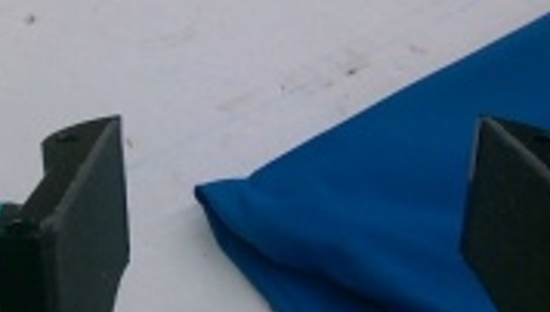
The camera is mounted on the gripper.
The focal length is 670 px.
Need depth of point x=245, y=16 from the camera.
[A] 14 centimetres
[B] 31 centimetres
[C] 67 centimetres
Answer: B
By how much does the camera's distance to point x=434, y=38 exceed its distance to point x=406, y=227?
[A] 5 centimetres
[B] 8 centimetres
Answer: B
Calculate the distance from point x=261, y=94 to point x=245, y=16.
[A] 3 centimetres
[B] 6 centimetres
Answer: B
